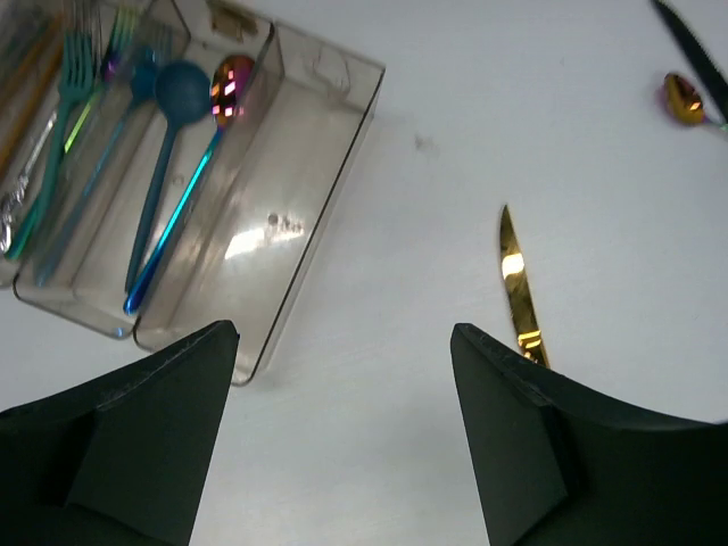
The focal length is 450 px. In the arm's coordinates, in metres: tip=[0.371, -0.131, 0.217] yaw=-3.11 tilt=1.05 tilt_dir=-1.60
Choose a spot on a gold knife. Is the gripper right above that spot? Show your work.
Gold knife: at (512, 258)
Spot straight below the gripper: (329, 343)
Offset right in the picture ≈ 0.142 m
Offset up in the picture ≈ 0.066 m
Picture right, in the arm's axes = (cos(yaw), sin(yaw)) = (cos(-3.11), sin(-3.11)) = (-1.000, -0.032)
Picture up, in the arm's axes = (-sin(yaw), cos(yaw)) = (0.032, -1.000)
Move = offset right × picture right + offset up × picture up = 0.142 × (-1.000, -0.032) + 0.066 × (0.032, -1.000) = (-0.140, -0.071) m
Goal = tip + move = (0.371, -0.131) + (-0.140, -0.071) = (0.231, -0.202) m
Distance to move = √((-0.140)² + (-0.071)²) = 0.157 m
Lined up (within 0.02 m)? 0.157 ≥ 0.02, so no
